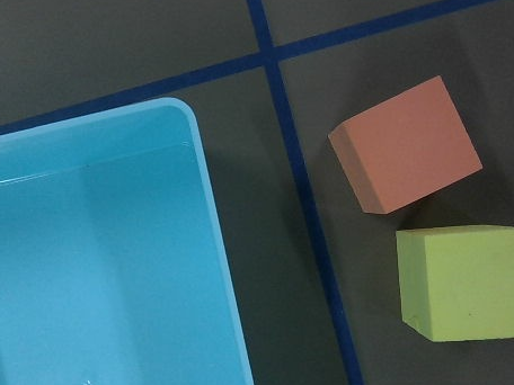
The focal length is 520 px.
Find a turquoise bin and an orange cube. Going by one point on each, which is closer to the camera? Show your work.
Turquoise bin: pixel (50, 341), depth ≈ 37.5 cm
Orange cube: pixel (405, 148), depth ≈ 30.6 cm
Depths: 30.6 < 37.5
Closer: orange cube
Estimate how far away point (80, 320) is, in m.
0.373
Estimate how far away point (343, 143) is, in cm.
32.9
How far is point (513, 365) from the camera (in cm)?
36.2
